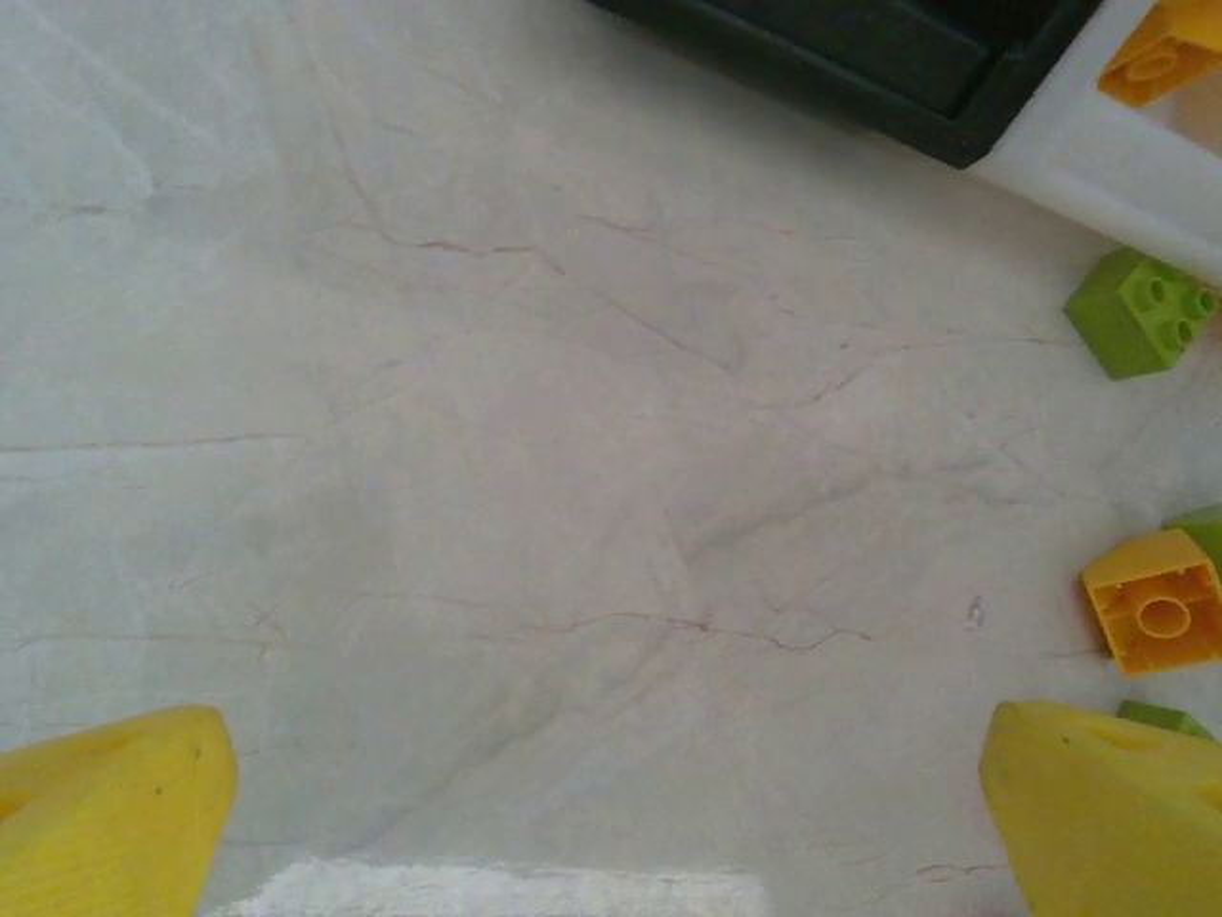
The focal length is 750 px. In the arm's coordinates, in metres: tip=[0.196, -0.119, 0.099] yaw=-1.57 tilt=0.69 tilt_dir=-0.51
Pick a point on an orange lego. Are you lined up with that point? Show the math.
Orange lego: at (1152, 591)
Going straight down, the gripper lands at: (465, 664)
Error right in the image: about 0.201 m
Error up in the image: about 0.013 m
Image right, in the arm's axes = (cos(yaw), sin(yaw)) = (cos(-1.57), sin(-1.57)) = (0.001, -1.000)
Image up, in the arm's axes = (-sin(yaw), cos(yaw)) = (1.000, 0.001)
Move = error right * image right + error up * image up = 0.201 * (0.001, -1.000) + 0.013 * (1.000, 0.001) = (0.013, -0.201) m
Goal = tip + move = (0.196, -0.119) + (0.013, -0.201) = (0.209, -0.320) m
Length of the move = sqrt(0.013^2 + (-0.201)^2) = 0.201 m
Lined up (within 0.02 m)? 0.201 >= 0.02, so no
